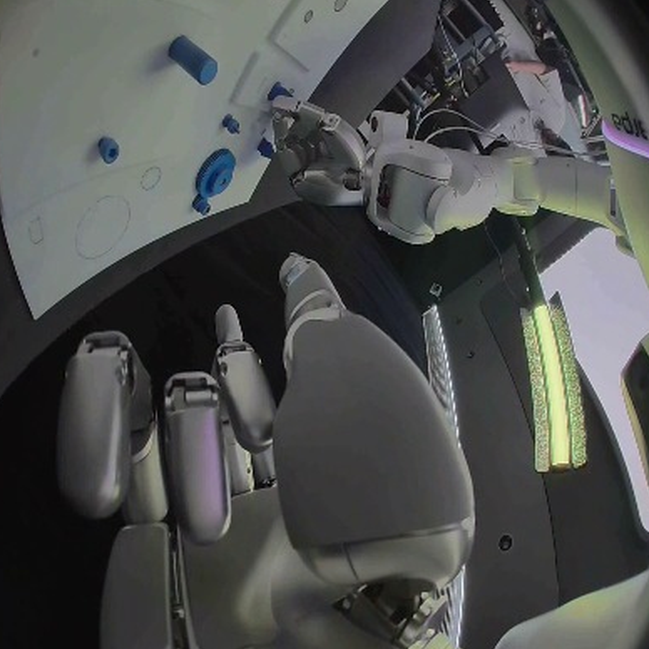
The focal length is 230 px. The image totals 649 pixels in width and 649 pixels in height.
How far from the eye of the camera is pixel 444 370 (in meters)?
1.95

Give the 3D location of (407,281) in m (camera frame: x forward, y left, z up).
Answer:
(2.650, -0.998, 0.419)

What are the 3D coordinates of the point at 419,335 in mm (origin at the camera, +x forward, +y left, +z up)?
(2492, -1082, -82)

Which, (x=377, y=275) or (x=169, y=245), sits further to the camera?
(x=377, y=275)

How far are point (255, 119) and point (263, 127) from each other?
0.03 meters

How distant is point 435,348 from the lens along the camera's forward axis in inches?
88.50

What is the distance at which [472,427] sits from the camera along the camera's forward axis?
1371mm

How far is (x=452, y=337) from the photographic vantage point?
7.024 feet

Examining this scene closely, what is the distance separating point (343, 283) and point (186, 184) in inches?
55.22

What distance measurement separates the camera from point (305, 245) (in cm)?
137.9

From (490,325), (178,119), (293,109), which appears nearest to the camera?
(178,119)

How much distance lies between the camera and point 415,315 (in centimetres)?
270.9

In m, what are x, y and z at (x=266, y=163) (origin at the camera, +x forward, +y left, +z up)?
(0.362, 0.095, 0.234)

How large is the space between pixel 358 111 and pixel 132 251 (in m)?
0.58

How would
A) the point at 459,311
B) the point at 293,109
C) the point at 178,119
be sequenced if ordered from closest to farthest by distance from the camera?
the point at 178,119 → the point at 293,109 → the point at 459,311

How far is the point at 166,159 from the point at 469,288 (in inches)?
115.55

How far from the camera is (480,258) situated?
2450 mm

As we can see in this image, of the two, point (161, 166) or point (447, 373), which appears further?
point (447, 373)

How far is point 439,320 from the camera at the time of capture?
2.50 m

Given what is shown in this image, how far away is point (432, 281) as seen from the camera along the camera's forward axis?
2.61 m

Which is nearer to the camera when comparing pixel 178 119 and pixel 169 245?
pixel 178 119

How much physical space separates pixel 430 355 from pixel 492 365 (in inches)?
28.50

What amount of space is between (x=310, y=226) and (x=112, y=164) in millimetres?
1463
